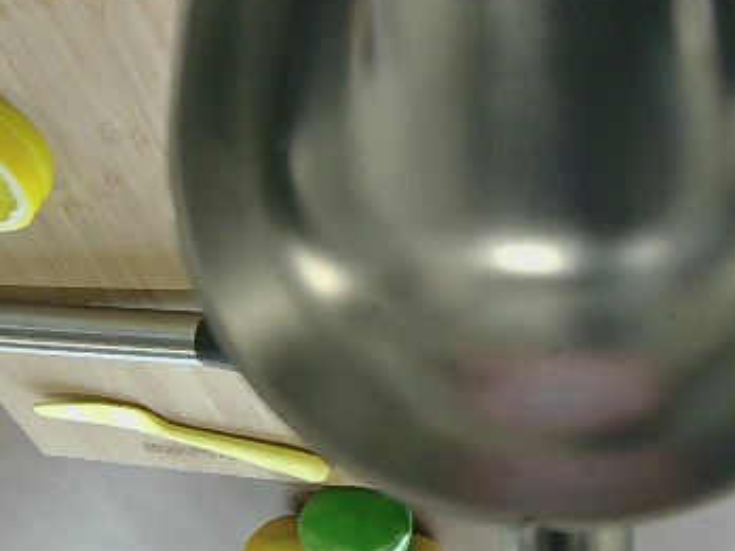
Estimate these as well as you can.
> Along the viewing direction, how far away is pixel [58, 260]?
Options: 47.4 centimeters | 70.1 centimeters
47.4 centimeters
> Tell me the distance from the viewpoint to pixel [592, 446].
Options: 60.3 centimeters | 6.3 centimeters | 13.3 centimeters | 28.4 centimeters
13.3 centimeters
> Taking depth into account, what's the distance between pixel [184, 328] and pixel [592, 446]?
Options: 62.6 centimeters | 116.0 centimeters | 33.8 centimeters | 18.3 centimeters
33.8 centimeters
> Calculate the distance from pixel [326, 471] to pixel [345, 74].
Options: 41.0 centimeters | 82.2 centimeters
41.0 centimeters
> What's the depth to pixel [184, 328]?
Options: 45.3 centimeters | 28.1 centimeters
45.3 centimeters
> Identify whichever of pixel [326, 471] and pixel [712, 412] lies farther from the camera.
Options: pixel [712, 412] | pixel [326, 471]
pixel [326, 471]
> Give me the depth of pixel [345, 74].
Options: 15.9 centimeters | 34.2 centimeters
15.9 centimeters
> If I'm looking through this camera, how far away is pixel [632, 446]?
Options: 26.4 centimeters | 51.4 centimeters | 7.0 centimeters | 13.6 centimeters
13.6 centimeters
